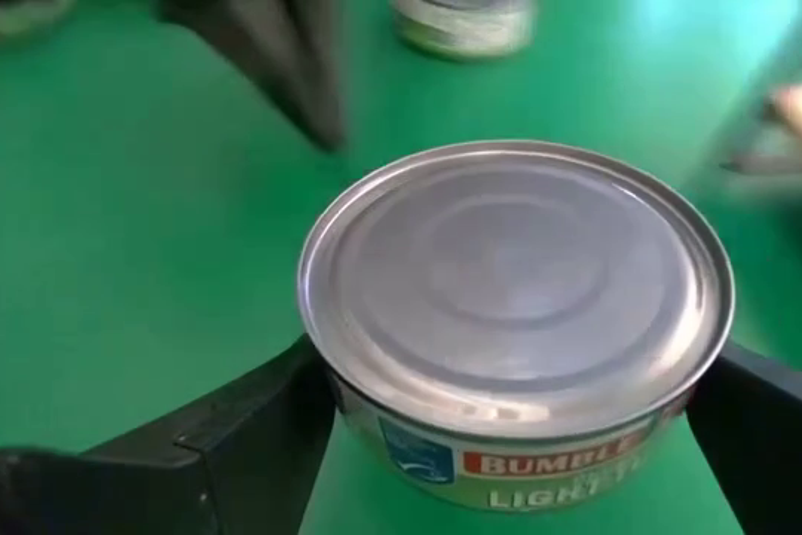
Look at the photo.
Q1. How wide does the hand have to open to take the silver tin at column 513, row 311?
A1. approximately 3.0 inches

